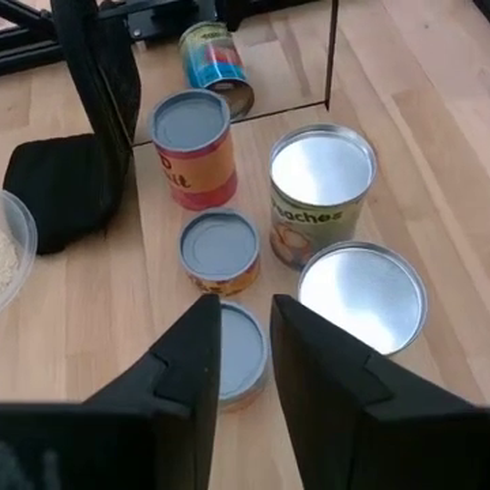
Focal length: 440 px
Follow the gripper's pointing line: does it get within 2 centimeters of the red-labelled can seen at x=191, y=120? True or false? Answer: false
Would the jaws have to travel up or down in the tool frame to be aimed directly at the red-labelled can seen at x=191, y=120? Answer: up
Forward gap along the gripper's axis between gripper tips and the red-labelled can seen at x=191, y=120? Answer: 26.5 centimeters
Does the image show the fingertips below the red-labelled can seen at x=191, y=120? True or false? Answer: true
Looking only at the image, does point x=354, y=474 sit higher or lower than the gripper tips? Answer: lower
